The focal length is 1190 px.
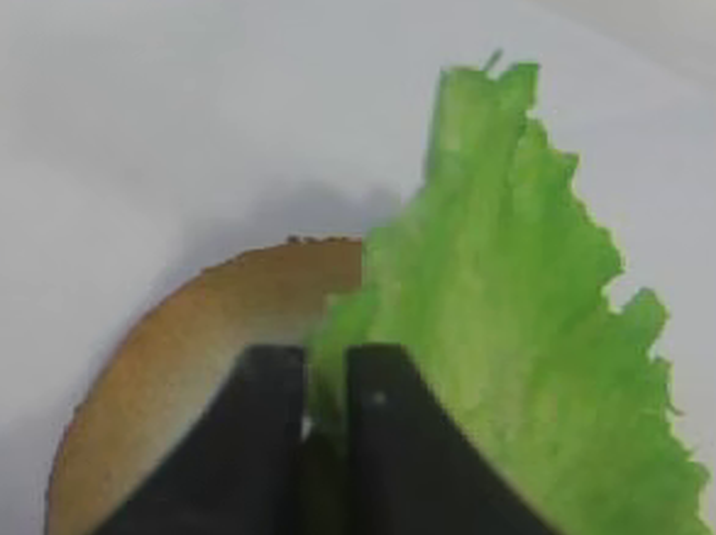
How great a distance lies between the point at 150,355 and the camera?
0.679 feet

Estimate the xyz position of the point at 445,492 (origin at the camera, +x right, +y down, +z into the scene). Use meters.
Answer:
(0.006, 0.016, 0.088)

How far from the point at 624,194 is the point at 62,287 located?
4.30 inches

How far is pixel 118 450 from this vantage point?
7.98 inches

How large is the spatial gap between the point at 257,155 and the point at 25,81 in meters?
0.052

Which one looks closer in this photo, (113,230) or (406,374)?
(406,374)

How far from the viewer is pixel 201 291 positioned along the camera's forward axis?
20.9 centimetres

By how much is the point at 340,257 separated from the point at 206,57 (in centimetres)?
6.0

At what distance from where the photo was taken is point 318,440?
0.123 metres

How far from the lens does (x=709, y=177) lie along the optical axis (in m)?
0.227

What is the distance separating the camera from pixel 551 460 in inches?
5.97

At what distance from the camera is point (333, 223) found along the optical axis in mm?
230

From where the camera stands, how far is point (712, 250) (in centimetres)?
22.3

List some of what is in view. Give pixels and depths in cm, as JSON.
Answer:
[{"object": "bun", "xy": [182, 370], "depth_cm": 20.6}, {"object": "green frilly lettuce leaf", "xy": [531, 350], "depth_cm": 14.7}]

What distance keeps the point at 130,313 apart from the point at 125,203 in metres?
0.023

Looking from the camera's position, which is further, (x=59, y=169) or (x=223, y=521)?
(x=59, y=169)

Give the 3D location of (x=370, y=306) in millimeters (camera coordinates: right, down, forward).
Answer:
(1, 4, 128)

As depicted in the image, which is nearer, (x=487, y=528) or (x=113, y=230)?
(x=487, y=528)
